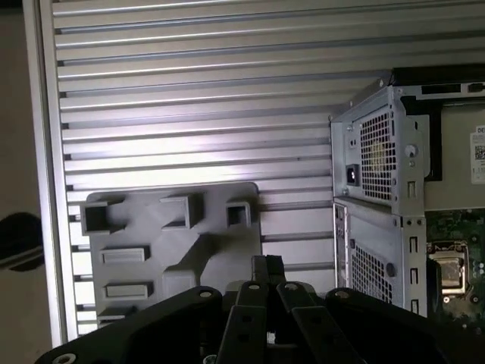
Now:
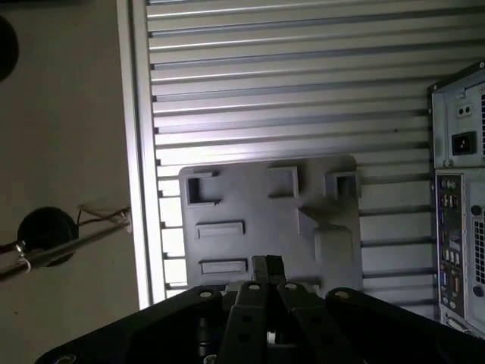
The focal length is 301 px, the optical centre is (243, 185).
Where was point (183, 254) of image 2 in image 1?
[91, 277]
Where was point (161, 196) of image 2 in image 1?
[73, 220]
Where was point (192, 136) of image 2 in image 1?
[100, 162]
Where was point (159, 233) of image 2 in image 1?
[70, 256]
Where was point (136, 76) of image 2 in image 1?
[47, 104]
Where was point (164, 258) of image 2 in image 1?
[74, 281]
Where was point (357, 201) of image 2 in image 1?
[259, 227]
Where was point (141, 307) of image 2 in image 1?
[52, 328]
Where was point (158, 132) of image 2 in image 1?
[68, 158]
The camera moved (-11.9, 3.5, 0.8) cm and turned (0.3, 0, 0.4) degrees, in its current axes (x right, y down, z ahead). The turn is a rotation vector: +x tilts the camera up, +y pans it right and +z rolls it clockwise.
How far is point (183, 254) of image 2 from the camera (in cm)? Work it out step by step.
Match in image 1: (91, 277)
Lens distortion: small
Corrected for the turn = (91, 277) rotated by (-0.3, 0, -0.4) degrees = (91, 280)
Parallax in x = 91 - 183 = -92 px
Pixels from centre = 91 - 243 = -152 px
Depth = (focal length * move right - pixels from centre * move ahead) / parallax = (301 * (-11.9) - (-152) * 0.8) / (-92) = (-3581.9 - (-121.6)) / (-92) = -3460.3 / (-92) = 37.6 cm
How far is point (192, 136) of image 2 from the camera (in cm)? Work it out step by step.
Match in image 1: (100, 162)
Lens distortion: small
Corrected for the turn = (100, 162) rotated by (-0.3, 0, -0.4) degrees = (100, 165)
Parallax in x = 100 - 192 = -92 px
Pixels from centre = 100 - 243 = -143 px
Depth = (focal length * move right - pixels from centre * move ahead) / parallax = (301 * (-11.9) - (-143) * 0.8) / (-92) = (-3581.9 - (-114.4)) / (-92) = -3467.5 / (-92) = 37.7 cm
